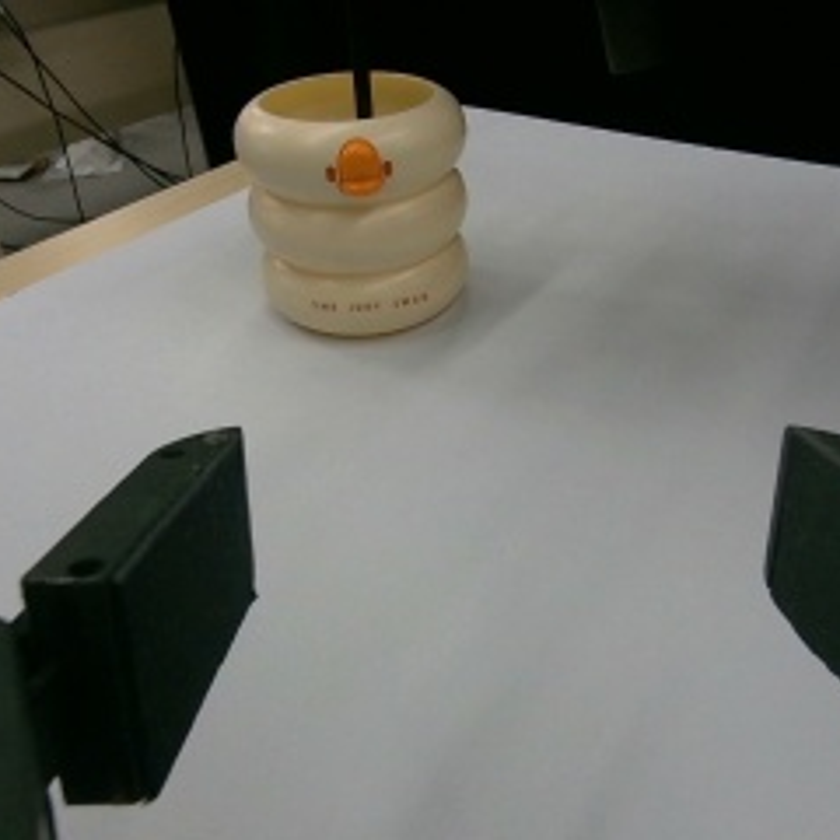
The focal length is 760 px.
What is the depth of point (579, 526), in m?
0.264
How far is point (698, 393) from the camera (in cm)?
32.4
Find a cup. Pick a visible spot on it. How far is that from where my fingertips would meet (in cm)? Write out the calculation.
Where the fingertips would meet: pixel (516, 471), depth ≈ 11.4 cm
Cup: pixel (355, 180), depth ≈ 30.4 cm
Forward = object depth - fingertip depth = 30.4 - 11.4 = 19.0 cm
Right of the fingertips ≈ -4.8 cm
Down from the fingertips ≈ -10.4 cm
Total distance = √(forward² + right² + down²) = √(19.0² + (-4.8)² + (-10.4)²) = 22.2 cm
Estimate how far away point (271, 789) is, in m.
0.193
